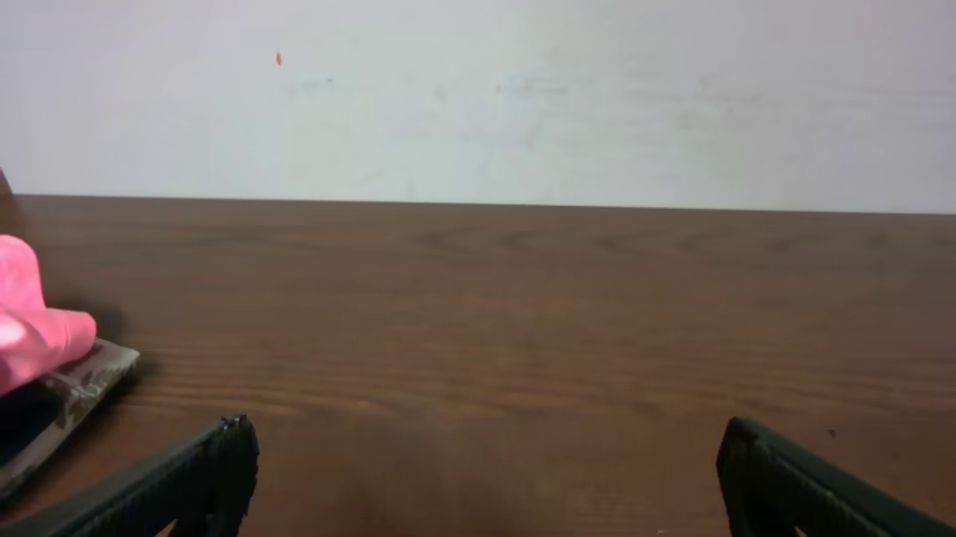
Prompt: What is the lateral distance, with direction, from the gripper tips to the fabric at column 48, row 334?
Response: Left: 206 millimeters.

Prompt: the depth at the fabric at column 48, row 334?
Response: 229 millimeters.

